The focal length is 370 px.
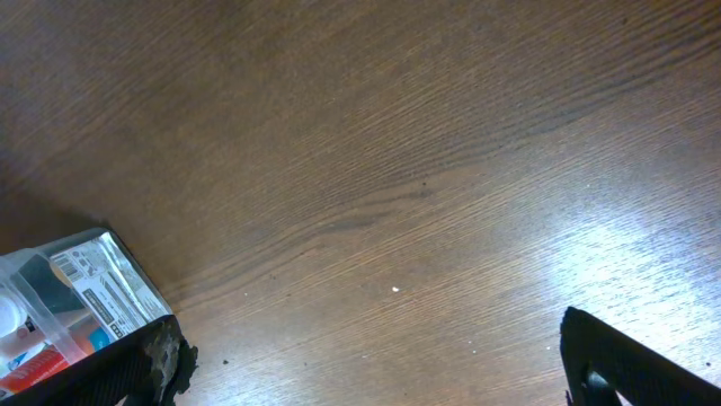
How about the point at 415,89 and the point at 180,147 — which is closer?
the point at 415,89

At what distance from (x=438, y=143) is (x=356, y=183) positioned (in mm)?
68

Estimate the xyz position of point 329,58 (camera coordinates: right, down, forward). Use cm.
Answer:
(-2.0, -10.3, 26.1)

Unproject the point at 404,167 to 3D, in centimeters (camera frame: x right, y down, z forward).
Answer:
(3.6, -2.6, 27.4)

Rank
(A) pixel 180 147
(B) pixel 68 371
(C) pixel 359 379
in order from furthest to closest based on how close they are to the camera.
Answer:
(C) pixel 359 379, (A) pixel 180 147, (B) pixel 68 371

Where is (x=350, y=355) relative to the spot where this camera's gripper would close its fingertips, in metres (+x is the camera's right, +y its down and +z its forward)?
(-0.005, 0.102, 0.231)

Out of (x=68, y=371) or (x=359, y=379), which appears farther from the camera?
(x=359, y=379)

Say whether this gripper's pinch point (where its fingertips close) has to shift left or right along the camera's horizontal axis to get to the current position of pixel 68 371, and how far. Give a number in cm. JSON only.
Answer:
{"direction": "left", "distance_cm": 5.1}

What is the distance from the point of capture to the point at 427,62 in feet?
0.83

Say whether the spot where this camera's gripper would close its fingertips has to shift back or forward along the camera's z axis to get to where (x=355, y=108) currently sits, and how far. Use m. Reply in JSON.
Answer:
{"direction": "forward", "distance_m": 0.173}

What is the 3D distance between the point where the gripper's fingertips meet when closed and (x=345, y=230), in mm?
200

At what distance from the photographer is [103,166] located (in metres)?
0.31

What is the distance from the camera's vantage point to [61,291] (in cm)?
25.9

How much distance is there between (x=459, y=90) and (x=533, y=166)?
0.250 feet

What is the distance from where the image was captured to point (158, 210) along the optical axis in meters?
0.31

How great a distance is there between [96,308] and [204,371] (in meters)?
0.12

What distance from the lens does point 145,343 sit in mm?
75

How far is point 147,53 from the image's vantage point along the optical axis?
278mm

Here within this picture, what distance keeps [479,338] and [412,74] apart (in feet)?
0.72

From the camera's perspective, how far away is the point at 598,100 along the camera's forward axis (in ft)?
0.80

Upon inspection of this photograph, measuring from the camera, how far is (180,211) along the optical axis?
311 millimetres

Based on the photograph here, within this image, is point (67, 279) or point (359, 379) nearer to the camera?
point (67, 279)

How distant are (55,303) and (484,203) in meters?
0.31

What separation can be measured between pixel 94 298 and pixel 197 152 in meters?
0.14

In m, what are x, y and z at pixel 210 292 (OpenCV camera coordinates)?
(-0.133, 0.082, 0.329)

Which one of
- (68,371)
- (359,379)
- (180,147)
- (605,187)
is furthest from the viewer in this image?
(359,379)

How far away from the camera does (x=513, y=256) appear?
11.07 inches
